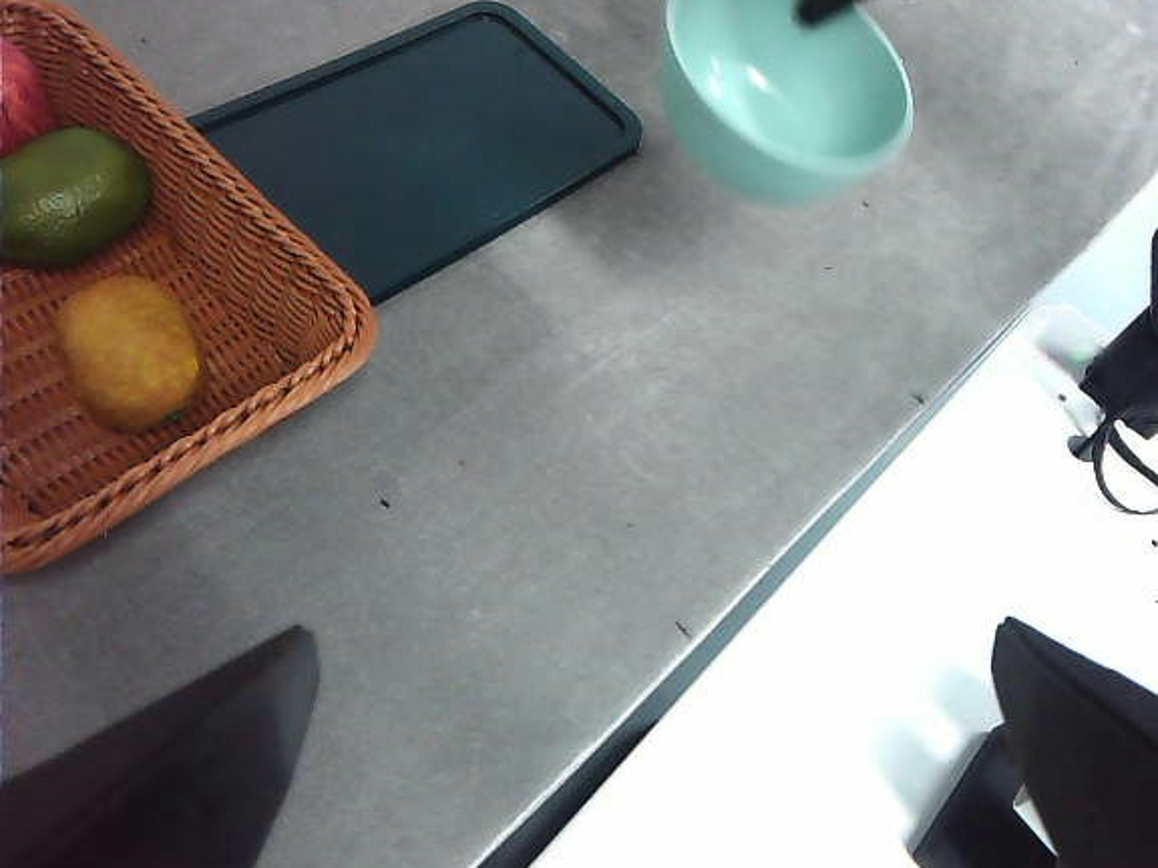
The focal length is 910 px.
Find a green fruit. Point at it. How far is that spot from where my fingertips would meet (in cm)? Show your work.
Where the fingertips would meet: at (666, 646), depth: about 12.3 cm
Green fruit: at (71, 193), depth: about 42.6 cm
Ahead = object depth - fingertip depth = 42.6 - 12.3 = 30.3 cm
Right of the fingertips: about -27.4 cm
Down from the fingertips: about -13.9 cm
Distance = sqrt(ahead^2 + right^2 + down^2) = sqrt(30.3^2 + (-27.4)^2 + (-13.9)^2) = 43.2 cm
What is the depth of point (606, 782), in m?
0.40
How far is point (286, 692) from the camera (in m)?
0.11
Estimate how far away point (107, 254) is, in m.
0.47
